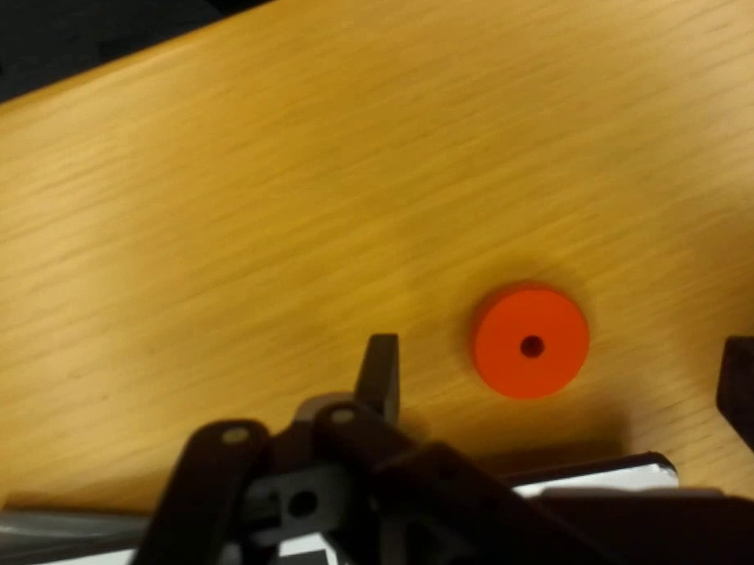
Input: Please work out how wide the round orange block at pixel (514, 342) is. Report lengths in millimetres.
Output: 36 millimetres.
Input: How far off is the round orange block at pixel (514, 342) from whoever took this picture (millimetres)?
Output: 179 millimetres.
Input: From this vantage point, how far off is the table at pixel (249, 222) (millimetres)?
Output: 173 millimetres.
